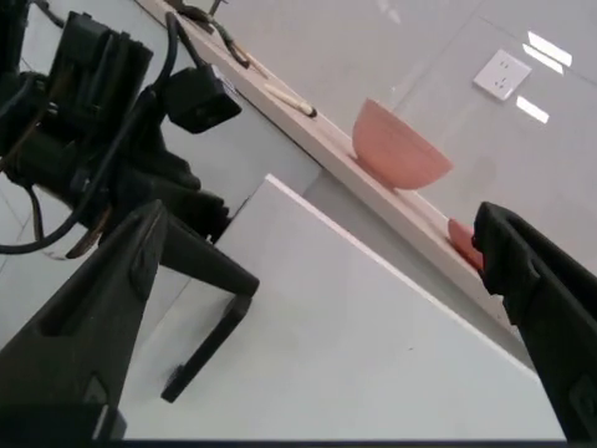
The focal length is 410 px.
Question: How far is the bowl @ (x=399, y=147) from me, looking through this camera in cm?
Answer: 49 centimetres.

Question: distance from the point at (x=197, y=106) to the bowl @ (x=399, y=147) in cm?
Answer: Straight line: 31 centimetres.

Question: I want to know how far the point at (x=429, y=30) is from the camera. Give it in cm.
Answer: The depth is 99 centimetres.

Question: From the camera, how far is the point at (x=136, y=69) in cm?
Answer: Estimated at 25 centimetres.

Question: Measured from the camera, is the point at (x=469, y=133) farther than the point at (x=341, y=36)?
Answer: no

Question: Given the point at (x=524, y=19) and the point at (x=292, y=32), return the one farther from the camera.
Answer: The point at (x=292, y=32), it's more distant.

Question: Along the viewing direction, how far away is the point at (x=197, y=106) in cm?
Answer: It's 24 centimetres away.

